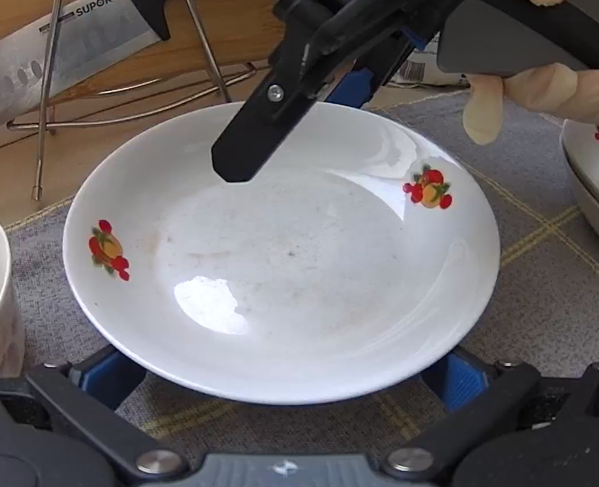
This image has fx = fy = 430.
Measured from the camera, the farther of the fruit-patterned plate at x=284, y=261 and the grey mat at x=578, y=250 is the grey mat.
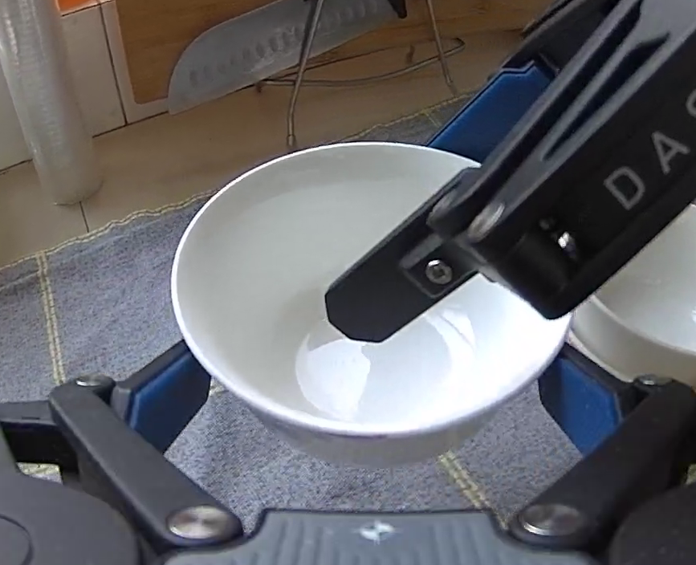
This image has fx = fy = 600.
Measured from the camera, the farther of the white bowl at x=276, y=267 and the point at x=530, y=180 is the white bowl at x=276, y=267.
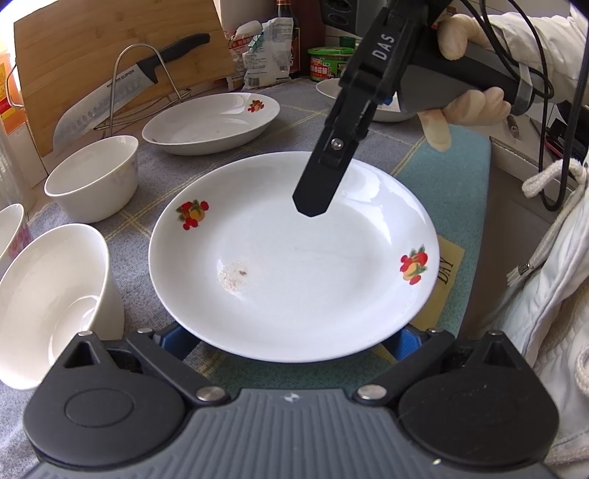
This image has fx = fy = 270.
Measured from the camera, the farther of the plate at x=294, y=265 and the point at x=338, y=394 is the plate at x=294, y=265.
